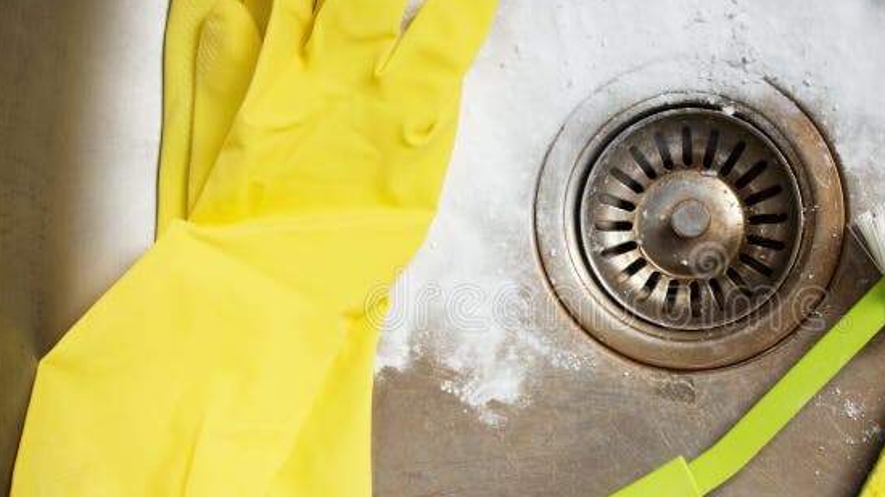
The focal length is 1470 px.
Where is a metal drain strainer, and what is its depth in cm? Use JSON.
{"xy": [689, 214], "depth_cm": 55.1}
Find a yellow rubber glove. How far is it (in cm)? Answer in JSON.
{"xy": [261, 325], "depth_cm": 51.4}
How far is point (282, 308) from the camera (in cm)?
51.6
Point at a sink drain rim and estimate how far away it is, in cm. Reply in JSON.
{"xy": [626, 113], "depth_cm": 55.4}
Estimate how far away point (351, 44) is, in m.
0.534
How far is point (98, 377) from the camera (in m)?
0.506
